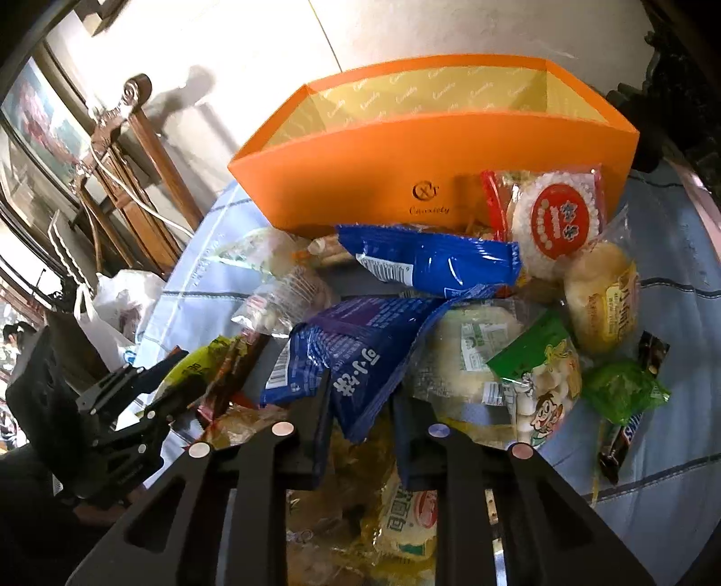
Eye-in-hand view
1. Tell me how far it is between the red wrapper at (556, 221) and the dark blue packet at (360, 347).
around 0.141 metres
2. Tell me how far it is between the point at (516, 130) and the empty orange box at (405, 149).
around 0.077 metres
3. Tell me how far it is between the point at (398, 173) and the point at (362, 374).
around 0.147 metres
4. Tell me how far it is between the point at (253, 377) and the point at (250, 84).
around 0.470 metres
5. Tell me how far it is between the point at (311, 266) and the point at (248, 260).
around 0.060 metres
